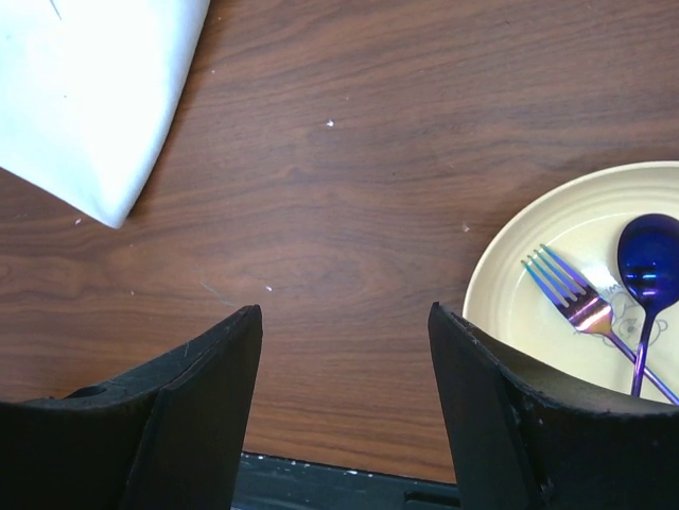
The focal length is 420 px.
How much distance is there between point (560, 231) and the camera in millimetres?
256

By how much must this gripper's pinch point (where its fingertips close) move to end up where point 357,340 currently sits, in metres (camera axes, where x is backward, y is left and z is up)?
(-0.180, -0.008, -0.044)

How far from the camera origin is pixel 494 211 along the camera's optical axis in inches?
10.82

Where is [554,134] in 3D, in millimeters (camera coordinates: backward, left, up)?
(-254, -126, 78)

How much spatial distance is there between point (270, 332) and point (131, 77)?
0.242 m

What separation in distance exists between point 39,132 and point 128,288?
0.159 meters

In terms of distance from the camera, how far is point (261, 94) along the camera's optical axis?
31.0cm

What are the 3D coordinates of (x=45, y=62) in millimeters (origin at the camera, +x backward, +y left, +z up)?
(-366, 269, 177)

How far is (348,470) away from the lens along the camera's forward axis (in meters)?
0.360

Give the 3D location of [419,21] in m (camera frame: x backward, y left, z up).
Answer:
(-0.264, -0.046, 0.153)

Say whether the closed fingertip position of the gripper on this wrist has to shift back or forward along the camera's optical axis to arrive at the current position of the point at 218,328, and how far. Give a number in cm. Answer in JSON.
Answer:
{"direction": "back", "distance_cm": 3.3}

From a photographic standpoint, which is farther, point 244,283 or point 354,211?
point 244,283

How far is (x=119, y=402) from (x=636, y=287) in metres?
0.262

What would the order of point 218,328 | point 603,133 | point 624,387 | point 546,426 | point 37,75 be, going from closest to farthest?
point 546,426 < point 218,328 < point 603,133 < point 624,387 < point 37,75

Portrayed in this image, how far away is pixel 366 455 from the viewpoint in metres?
0.350

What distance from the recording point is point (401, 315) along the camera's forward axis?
31.2cm

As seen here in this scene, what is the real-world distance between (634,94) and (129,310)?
436mm

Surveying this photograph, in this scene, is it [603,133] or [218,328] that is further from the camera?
[603,133]

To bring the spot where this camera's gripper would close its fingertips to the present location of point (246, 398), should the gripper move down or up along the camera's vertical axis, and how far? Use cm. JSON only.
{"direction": "down", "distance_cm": 2.4}

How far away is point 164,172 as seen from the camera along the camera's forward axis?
354 millimetres

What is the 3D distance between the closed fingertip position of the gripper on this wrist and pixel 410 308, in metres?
0.167

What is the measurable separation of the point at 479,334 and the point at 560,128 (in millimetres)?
197

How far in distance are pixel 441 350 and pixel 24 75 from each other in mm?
448

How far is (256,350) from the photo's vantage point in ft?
0.453

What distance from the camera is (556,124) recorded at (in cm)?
25.2

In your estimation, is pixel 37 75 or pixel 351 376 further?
pixel 37 75

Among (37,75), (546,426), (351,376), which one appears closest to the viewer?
(546,426)
